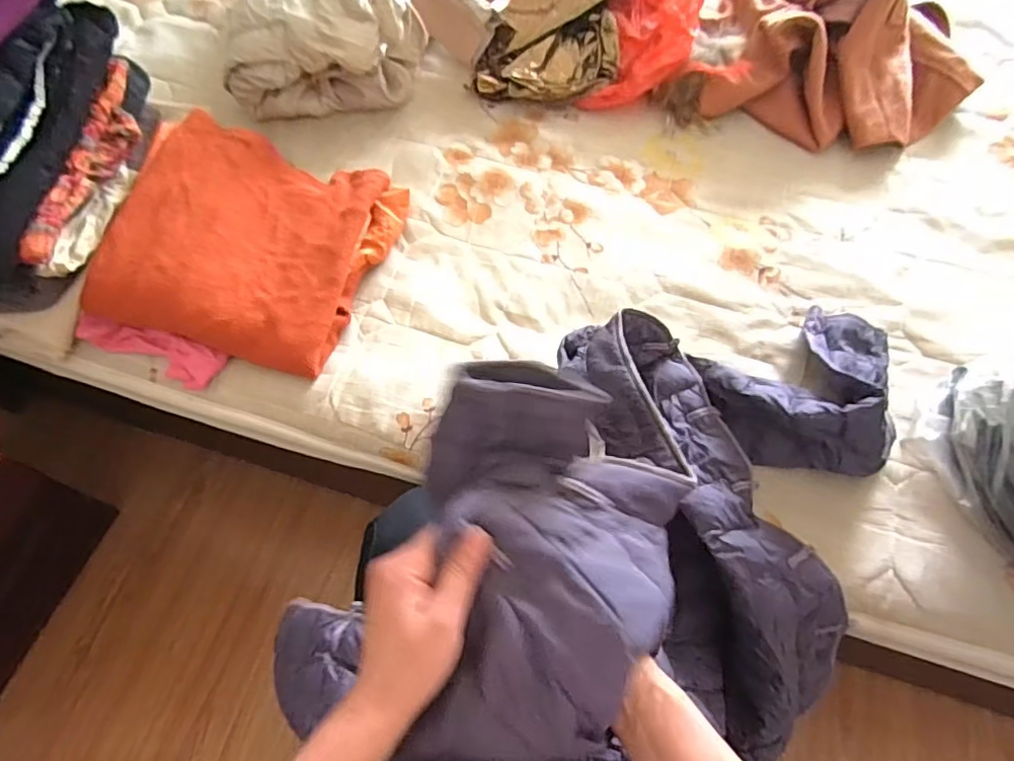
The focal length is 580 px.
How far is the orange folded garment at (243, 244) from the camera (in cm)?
70.1
